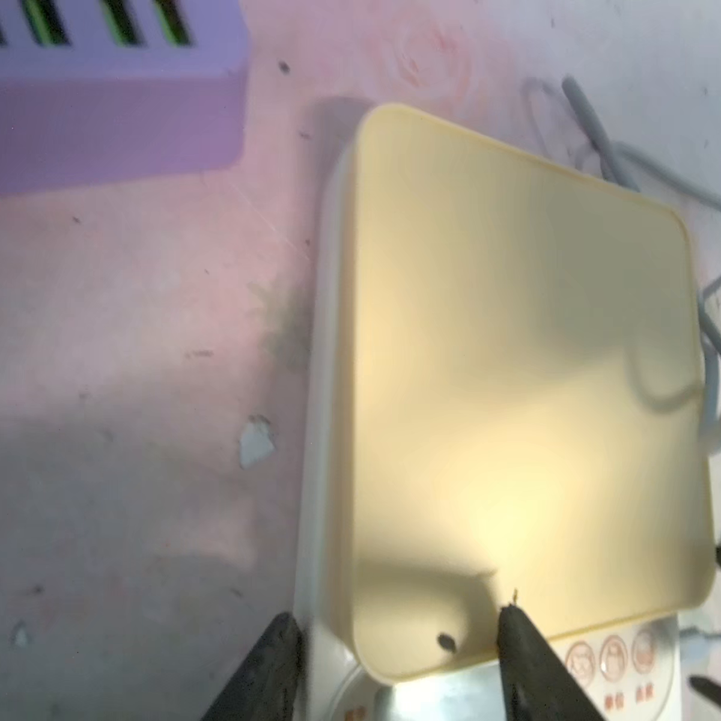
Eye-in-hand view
- side-to-side offset of the yellow-topped scale near column 520, row 387 from fingertips
Round it.
- right: 3 centimeters
- up or down in the cam view to aim at the purple hub near column 20, row 112
- up
- Horizontal alignment with the purple hub near column 20, row 112 requires moving which way, left or right?
- left
